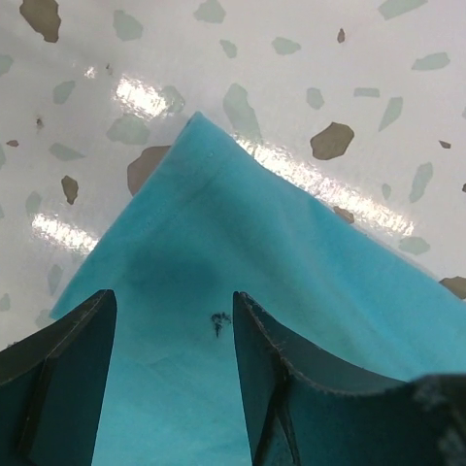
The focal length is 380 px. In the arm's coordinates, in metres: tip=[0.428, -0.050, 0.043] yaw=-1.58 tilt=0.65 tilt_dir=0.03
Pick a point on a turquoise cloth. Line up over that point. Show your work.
Turquoise cloth: at (214, 227)
Where the gripper would land: (176, 278)
Error right in the image ≈ 0.017 m
Error up in the image ≈ 0.024 m
Image right, in the arm's axes = (cos(yaw), sin(yaw)) = (cos(-1.58), sin(-1.58)) = (-0.009, -1.000)
Image up, in the arm's axes = (-sin(yaw), cos(yaw)) = (1.000, -0.009)
Move = error right × image right + error up × image up = 0.017 × (-0.009, -1.000) + 0.024 × (1.000, -0.009) = (0.024, -0.017) m
Goal = tip + move = (0.428, -0.050) + (0.024, -0.017) = (0.452, -0.067) m
Length of the move = √(0.024² + (-0.017)²) = 0.029 m
Lined up to begin with (within 0.02 m)? 0.029 ≥ 0.02, so no
